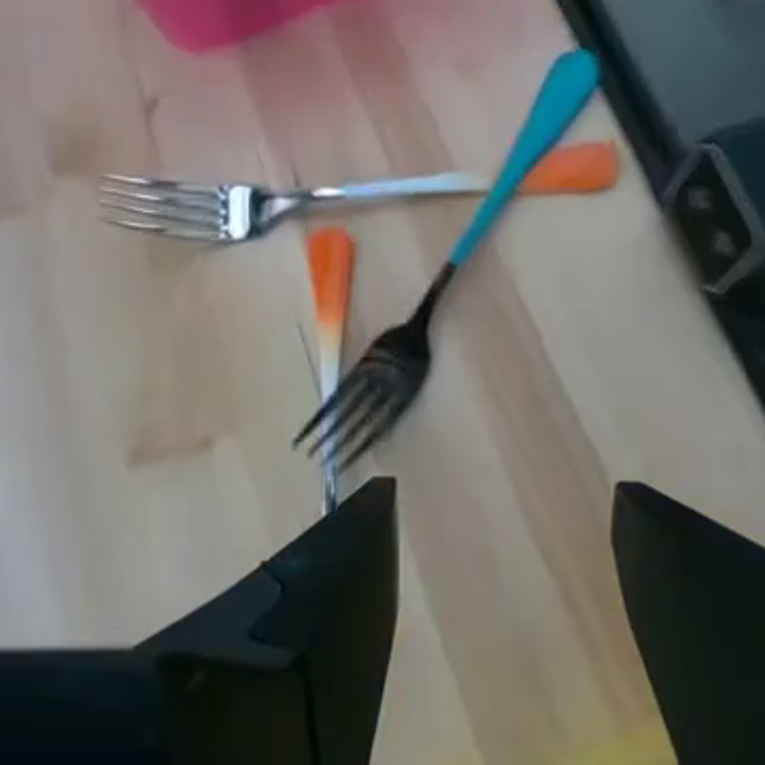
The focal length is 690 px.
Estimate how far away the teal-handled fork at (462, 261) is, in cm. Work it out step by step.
Actual size ≈ 19.4 cm
Opposite edges: (326, 459), (596, 67)
Size in the image = √((596 - 326)² + (459 - 67)²) = 476 px
Depth = focal length × actual size / size in the image = 690 × 19.4 / 476 = 28.1 cm
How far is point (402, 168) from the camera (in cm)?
29.0
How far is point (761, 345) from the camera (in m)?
0.25
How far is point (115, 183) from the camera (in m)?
0.29
